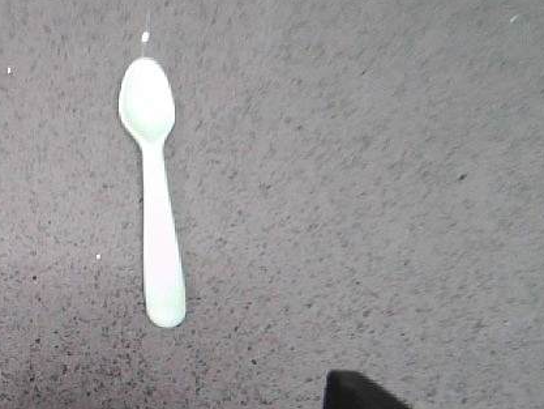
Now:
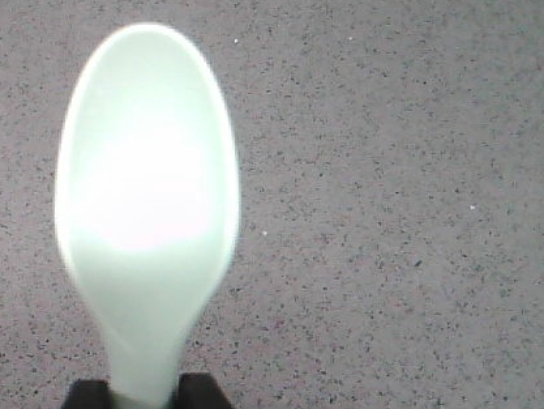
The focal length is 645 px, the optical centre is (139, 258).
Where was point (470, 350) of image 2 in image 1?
[511, 273]
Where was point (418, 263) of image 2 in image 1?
[461, 177]
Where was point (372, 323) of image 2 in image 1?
[410, 236]
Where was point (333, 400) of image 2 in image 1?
[366, 314]
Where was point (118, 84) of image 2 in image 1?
moved
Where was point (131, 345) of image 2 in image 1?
moved
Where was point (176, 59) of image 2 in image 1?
moved
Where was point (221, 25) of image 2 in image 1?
out of view
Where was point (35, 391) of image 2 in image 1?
[34, 277]
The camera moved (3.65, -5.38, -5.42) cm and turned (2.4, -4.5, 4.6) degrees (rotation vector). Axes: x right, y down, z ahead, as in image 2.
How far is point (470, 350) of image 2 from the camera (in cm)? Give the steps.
Match in image 1: (511, 273)
Lens distortion: small
Without the rotation = (511, 273) rotated by (-2.4, 4.5, -4.6) degrees = (583, 268)
Parallax in x = 583 - 470 = 113 px
Pixels from centre = 583 - 139 = 444 px
Depth = (focal length · move right - pixels from centre · move ahead) / parallax = (645 · 3.65 - 444 · (-5.42)) / 113 = (2354.25 - (-2406.48)) / 113 = 4760.73 / 113 = 42.1 cm
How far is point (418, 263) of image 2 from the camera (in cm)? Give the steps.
Match in image 1: (461, 177)
Lens distortion: small
Without the rotation = (461, 177) rotated by (-2.4, 4.5, -4.6) degrees = (518, 173)
Parallax in x = 518 - 418 = 100 px
Pixels from centre = 518 - 139 = 379 px
Depth = (focal length · move right - pixels from centre · move ahead) / parallax = (645 · 3.65 - 379 · (-5.42)) / 100 = (2354.25 - (-2054.18)) / 100 = 4408.43 / 100 = 44.1 cm
